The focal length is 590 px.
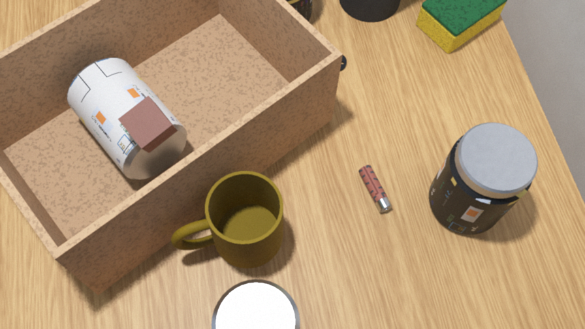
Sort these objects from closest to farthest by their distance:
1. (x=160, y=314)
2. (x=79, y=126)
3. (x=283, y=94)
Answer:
(x=283, y=94) → (x=160, y=314) → (x=79, y=126)

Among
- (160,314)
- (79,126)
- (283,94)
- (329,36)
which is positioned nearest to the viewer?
(283,94)

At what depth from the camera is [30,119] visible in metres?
0.612

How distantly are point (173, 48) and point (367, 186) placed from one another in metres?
0.276

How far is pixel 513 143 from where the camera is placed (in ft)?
1.701

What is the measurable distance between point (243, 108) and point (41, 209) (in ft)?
0.756

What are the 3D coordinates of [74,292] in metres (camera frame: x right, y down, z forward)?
(-0.208, 0.122, 0.562)

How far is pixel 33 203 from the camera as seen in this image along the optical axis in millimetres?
522

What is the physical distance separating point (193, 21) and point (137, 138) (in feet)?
0.726

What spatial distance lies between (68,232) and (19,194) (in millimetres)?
117

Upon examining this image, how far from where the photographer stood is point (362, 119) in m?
0.650

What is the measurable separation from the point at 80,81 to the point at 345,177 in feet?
0.927

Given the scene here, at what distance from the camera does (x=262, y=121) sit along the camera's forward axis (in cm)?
52.6

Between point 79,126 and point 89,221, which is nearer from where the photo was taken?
point 89,221

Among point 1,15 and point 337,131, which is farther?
point 1,15

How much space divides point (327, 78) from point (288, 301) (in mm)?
220

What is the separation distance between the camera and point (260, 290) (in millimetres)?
444

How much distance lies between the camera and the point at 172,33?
0.669 metres

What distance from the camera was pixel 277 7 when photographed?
56.9 centimetres

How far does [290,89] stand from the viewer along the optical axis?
520 mm

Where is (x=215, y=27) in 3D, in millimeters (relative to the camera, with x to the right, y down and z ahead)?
(-91, -161, 693)

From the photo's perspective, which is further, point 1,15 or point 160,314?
point 1,15

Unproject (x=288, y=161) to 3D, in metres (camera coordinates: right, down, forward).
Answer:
(-0.005, -0.003, 0.626)
